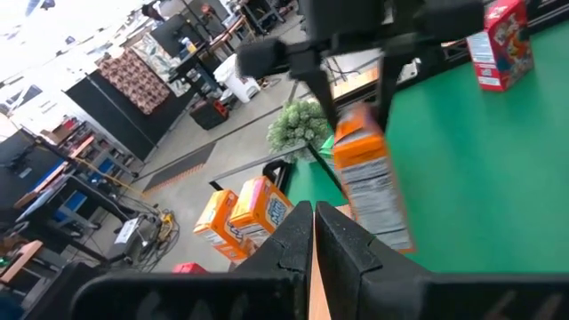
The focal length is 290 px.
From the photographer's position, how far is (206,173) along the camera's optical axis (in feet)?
10.782

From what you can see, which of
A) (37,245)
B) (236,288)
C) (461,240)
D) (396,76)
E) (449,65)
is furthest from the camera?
(37,245)

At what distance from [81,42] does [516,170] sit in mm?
6175

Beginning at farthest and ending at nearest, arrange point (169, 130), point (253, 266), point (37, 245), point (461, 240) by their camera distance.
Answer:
1. point (169, 130)
2. point (37, 245)
3. point (461, 240)
4. point (253, 266)

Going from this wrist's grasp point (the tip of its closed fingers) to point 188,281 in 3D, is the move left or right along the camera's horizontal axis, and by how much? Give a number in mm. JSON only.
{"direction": "left", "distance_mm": 22}

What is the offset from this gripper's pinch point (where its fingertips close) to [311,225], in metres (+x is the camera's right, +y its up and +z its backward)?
(-0.003, 0.001, 0.027)

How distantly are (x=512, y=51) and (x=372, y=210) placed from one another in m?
0.398

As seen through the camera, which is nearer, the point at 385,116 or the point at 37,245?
the point at 385,116

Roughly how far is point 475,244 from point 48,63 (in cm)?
597.9

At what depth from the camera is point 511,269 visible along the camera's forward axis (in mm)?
304

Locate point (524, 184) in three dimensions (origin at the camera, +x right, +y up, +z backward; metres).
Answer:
(0.297, -0.027, -0.356)

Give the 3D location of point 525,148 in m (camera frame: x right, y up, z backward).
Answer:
(0.324, 0.019, -0.386)

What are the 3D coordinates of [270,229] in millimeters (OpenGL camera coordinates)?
(-22, -89, -385)

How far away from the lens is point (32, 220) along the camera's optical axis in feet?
8.683

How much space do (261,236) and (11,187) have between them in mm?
3459

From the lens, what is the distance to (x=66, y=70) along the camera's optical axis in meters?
4.633

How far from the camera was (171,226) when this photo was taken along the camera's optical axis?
2.904 m

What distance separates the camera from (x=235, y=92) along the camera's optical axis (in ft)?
13.515

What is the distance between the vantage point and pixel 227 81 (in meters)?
3.953

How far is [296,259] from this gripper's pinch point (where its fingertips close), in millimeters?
47

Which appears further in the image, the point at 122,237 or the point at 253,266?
the point at 122,237

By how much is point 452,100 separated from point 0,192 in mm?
3646

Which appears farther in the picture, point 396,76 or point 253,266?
point 396,76

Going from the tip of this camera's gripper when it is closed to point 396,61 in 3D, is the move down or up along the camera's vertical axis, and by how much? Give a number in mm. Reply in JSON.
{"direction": "up", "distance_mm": 95}

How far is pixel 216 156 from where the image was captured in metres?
3.490

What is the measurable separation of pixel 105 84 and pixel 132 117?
679mm

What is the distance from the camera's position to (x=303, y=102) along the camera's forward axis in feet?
1.973
